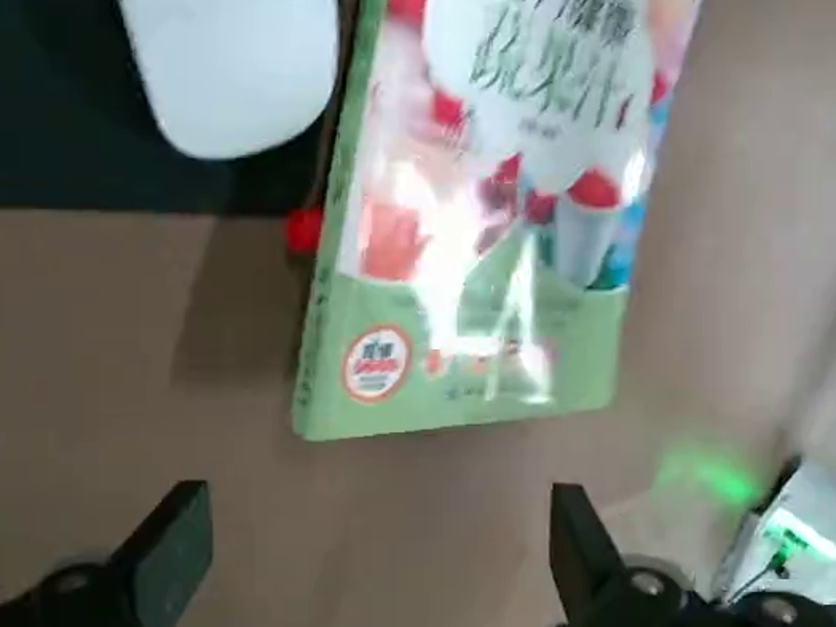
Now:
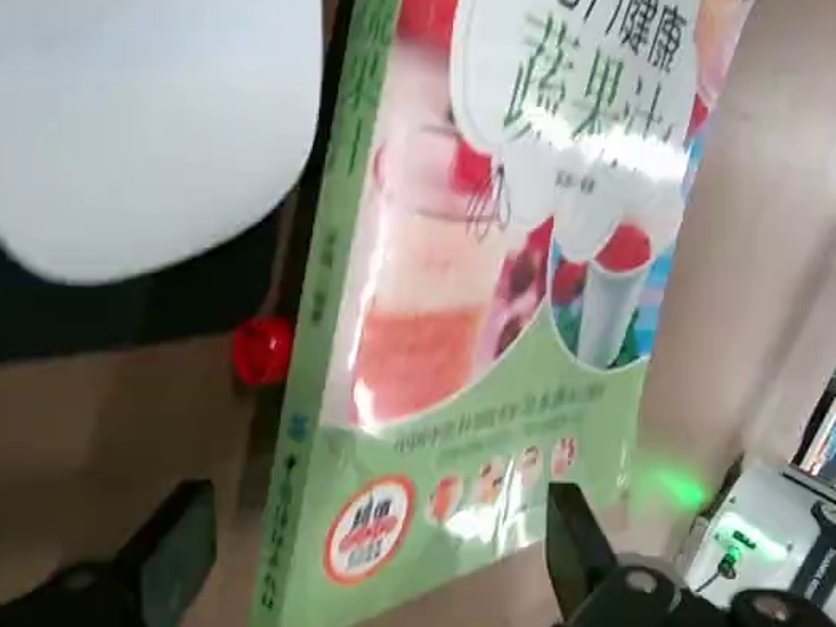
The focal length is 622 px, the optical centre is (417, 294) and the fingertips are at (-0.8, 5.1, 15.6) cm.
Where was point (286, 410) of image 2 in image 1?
[318, 265]
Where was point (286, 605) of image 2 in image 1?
[314, 403]
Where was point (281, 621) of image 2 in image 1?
[310, 414]
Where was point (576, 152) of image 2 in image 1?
[537, 106]
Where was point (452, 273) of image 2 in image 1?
[435, 183]
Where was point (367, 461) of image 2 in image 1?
[373, 309]
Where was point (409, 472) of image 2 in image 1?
[407, 328]
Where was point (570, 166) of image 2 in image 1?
[532, 116]
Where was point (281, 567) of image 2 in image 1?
[312, 375]
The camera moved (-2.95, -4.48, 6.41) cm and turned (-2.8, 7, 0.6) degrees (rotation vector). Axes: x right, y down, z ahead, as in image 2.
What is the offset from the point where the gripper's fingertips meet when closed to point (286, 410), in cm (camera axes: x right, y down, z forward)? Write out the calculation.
Match in image 1: (318, 265)
Lens distortion: small
Without the rotation = (318, 265) rotated by (2.8, -7, -0.6) degrees = (237, 235)
Parallax in y = 235 - 410 = -175 px
Pixels from centre = 235 - 294 = -59 px
Depth = (focal length * move down - pixels from centre * move ahead) / parallax = (622 * (-4.48) - (-59) * 6.41) / (-175) = (-2786.56 - (-378.19)) / (-175) = -2408.37 / (-175) = 13.8 cm
Right of the camera = (x - centre x) * depth / focal length = (286 - 417) * 13.8 / 622 = -2.9 cm
Down from the camera = (y - centre y) * depth / focal length = (410 - 294) * 13.8 / 622 = 2.6 cm
Offset = (right, down, depth) - fingertips = (-2.9, 2.6, 13.8) - (-0.8, 5.1, 15.6) = (-2.1, -2.5, -1.8) cm
Between the fingers? no
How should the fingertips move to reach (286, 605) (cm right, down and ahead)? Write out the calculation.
Match in image 1: (314, 403)
Lens distortion: small
Without the rotation = (314, 403) rotated by (2.8, -7, -0.6) degrees = (236, 376)
Parallax in y = 376 - 605 = -229 px
Pixels from centre = 376 - 294 = 82 px
Depth = (focal length * move down - pixels from centre * move ahead) / parallax = (622 * (-4.48) - 82 * 6.41) / (-229) = (-2786.56 - 525.62) / (-229) = -3312.18 / (-229) = 14.5 cm
Right of the camera = (x - centre x) * depth / focal length = (286 - 417) * 14.5 / 622 = -3.1 cm
Down from the camera = (y - centre y) * depth / focal length = (605 - 294) * 14.5 / 622 = 7.2 cm
Offset = (right, down, depth) - fingertips = (-3.1, 7.2, 14.5) - (-0.8, 5.1, 15.6) = (-2.3, 2.1, -1.1) cm
Between the fingers? no
